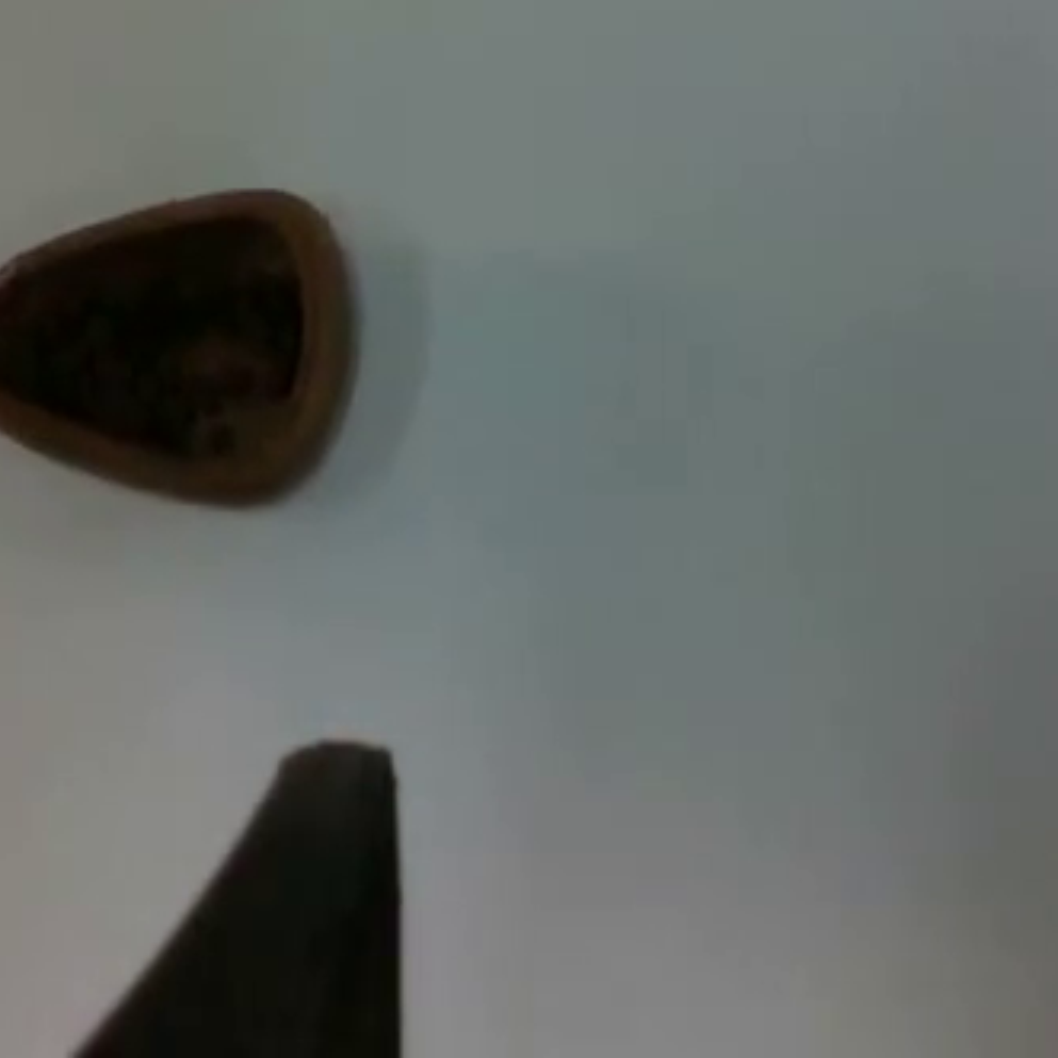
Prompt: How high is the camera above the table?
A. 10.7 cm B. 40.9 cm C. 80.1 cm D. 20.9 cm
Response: B.

